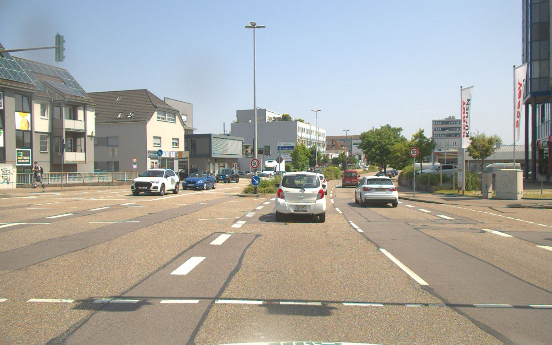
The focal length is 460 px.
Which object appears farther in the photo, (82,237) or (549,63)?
(549,63)

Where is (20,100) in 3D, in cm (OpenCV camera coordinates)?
(-2309, -583, 4125)

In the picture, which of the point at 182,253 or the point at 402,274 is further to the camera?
the point at 182,253

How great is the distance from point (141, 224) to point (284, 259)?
648 centimetres

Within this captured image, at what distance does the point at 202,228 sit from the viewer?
12.5m

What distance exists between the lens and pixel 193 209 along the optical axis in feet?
61.1

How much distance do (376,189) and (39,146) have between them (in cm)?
3649

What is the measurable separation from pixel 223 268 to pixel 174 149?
62.5 m

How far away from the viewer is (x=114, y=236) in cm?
1082

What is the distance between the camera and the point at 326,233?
11.8 m

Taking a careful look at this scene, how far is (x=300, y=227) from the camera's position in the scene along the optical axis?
13236 mm

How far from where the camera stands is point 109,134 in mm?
63104

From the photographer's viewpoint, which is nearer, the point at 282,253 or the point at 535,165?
the point at 282,253

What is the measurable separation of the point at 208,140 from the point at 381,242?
6852 cm

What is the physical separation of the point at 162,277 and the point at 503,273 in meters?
5.28

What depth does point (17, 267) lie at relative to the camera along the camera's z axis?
733 centimetres

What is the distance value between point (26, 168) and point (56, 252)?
1446 inches

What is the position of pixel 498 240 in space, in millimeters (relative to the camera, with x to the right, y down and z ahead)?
(5141, 1592, 10965)

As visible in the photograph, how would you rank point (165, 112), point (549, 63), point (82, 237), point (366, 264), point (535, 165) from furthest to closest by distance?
point (165, 112), point (535, 165), point (549, 63), point (82, 237), point (366, 264)

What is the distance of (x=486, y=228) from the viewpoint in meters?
13.2

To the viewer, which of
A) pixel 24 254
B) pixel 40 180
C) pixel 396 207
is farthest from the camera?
pixel 40 180

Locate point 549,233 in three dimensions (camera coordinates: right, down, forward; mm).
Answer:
(7058, 1588, 12188)

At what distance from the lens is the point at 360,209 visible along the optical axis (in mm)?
19823
